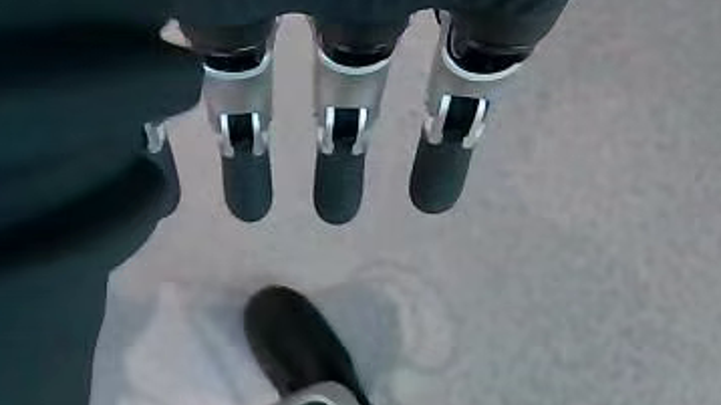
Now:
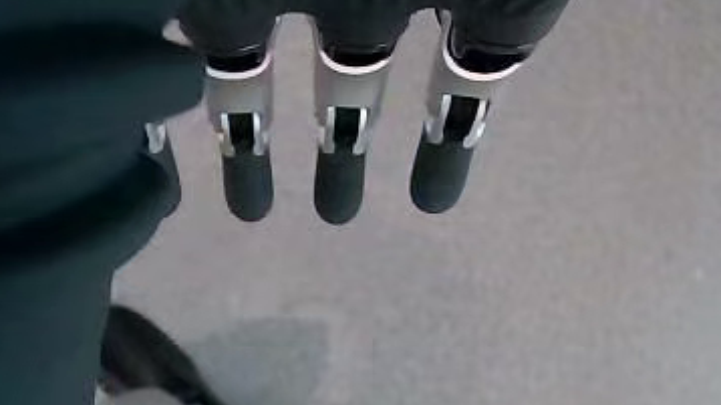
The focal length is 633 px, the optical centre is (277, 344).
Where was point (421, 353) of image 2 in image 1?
[596, 398]
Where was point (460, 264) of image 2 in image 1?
[660, 312]
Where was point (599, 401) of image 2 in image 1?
out of view
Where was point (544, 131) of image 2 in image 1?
out of view
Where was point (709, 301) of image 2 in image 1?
out of view
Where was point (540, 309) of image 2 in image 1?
out of view
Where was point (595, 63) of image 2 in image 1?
out of view
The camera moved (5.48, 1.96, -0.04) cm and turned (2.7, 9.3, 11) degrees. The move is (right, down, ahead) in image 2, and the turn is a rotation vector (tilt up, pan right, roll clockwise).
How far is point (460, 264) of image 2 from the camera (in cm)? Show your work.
Same point in image 1: (660, 312)
Lens distortion: small
Corrected for the turn = (660, 312) rotated by (-2.7, -9.3, -11) degrees = (522, 286)
Shift in x = 522 − 460 = 62 px
Pixels from centre = 522 − 277 = 245 px
Depth = (focal length × move right − pixels from centre × move ahead) ÷ shift = (633 × 5.48 − 245 × (-0.04)) ÷ 62 = (3468.84 − (-9.8)) ÷ 62 = 3478.64 ÷ 62 = 56.1 cm
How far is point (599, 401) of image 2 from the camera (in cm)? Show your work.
Same point in image 1: out of view, so can't triangulate
Depth by eye ≈ 56.0 cm
